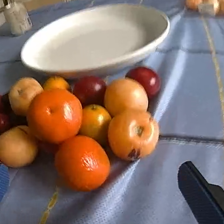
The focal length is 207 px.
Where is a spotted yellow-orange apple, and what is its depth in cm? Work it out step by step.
Pixel: (133, 135)
Edge pixels: (107, 135), (158, 135)
Size in the image = 158 - 107 = 51 px
Physical size ≈ 4.4 cm
Depth = focal length * physical size / size in the image = 207 * 4.4 / 51 = 17.9 cm
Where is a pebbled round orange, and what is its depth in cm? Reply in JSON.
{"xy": [83, 162], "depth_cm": 15.1}
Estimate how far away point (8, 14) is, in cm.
49.9
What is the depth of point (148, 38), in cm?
32.7
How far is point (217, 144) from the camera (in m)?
0.168
